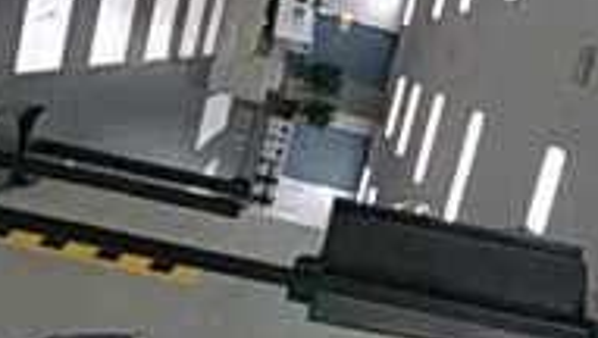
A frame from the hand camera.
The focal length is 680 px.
[request] between point (527, 170) and point (142, 320) which is further from camera
[reply] Point (527, 170).
[request] How far is point (42, 242) located from point (114, 211)?
[reply] Best guess: 0.27 metres.
[request] Depth of point (73, 151) from the viewer?
[reply] Approximately 2.68 metres.
[request] What is the distance between point (527, 170) and point (32, 133), measured point to point?
[reply] My estimate is 3.29 metres.
[request] In this picture, how far from the camera is point (42, 242)?
[reply] Close to 2.38 metres.
